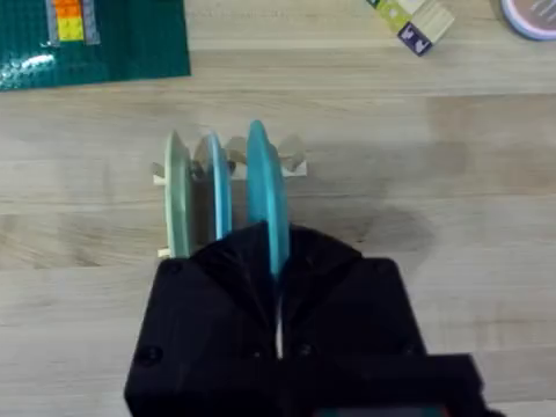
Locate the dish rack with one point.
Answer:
[228, 174]

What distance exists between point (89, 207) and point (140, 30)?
15.7 centimetres

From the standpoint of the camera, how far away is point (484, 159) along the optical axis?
0.38m

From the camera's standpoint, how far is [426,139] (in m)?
0.38

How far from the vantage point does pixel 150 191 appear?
1.177 ft

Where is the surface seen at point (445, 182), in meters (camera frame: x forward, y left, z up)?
(0.380, -0.150, 0.023)

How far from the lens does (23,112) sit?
0.35m

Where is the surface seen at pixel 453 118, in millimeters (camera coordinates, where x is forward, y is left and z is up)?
(382, -158, 81)

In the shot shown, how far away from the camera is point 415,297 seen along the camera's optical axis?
0.38 metres

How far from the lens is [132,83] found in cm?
35.9

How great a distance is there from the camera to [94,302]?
1.159 ft

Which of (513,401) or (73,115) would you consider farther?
(513,401)

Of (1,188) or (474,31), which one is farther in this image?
(474,31)

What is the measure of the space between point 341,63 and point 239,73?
3.58 inches

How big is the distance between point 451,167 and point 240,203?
0.19 meters

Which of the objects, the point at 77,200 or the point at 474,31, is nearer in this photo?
the point at 77,200

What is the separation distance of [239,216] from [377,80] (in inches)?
6.77

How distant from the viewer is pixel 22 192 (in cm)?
35.0
